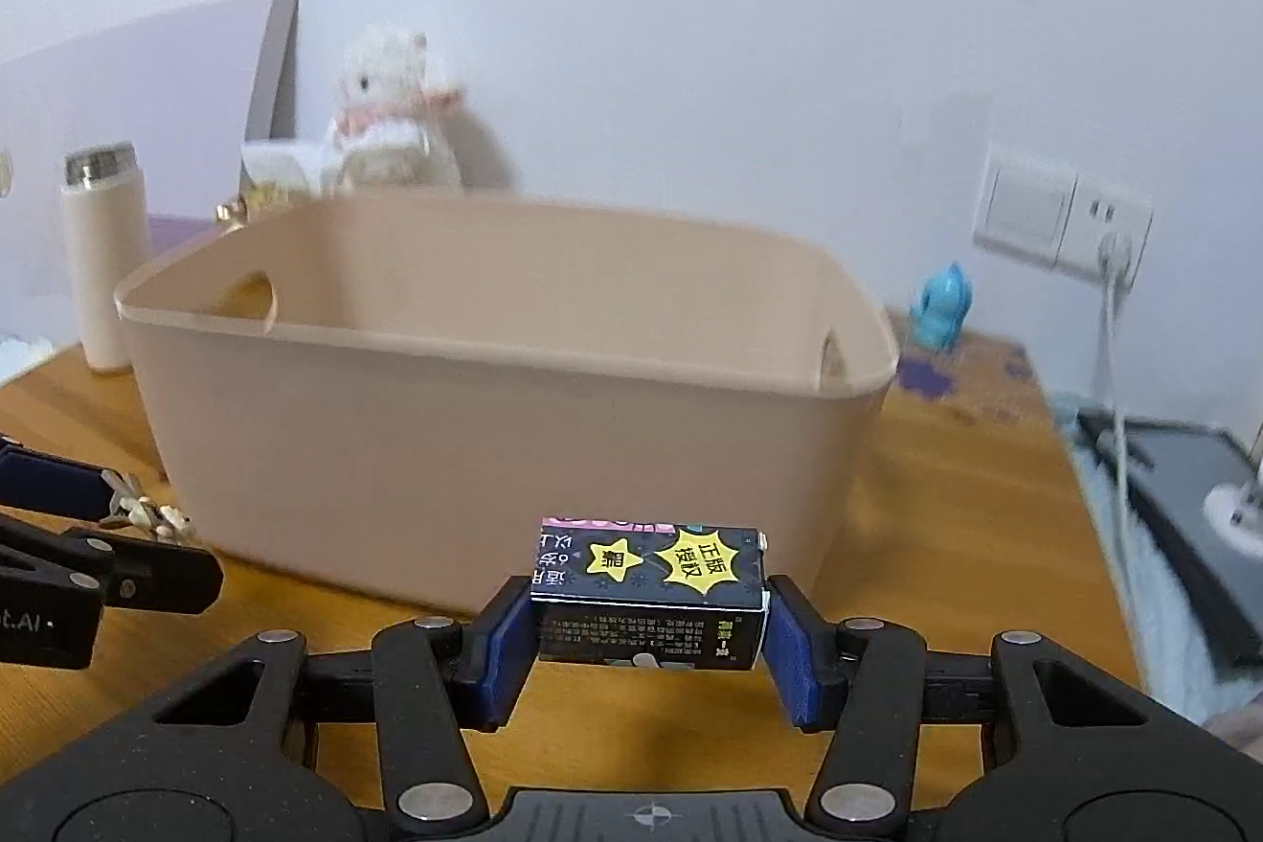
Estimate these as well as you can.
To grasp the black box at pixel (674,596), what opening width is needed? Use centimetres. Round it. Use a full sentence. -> The breadth of the black box at pixel (674,596) is about 3 centimeters.
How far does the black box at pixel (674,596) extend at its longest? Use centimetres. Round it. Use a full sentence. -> The physical length of the black box at pixel (674,596) comes to roughly 4 centimeters.
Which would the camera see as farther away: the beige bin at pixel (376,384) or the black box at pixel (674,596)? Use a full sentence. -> Between the beige bin at pixel (376,384) and the black box at pixel (674,596), the one lying at greater depth is the beige bin.
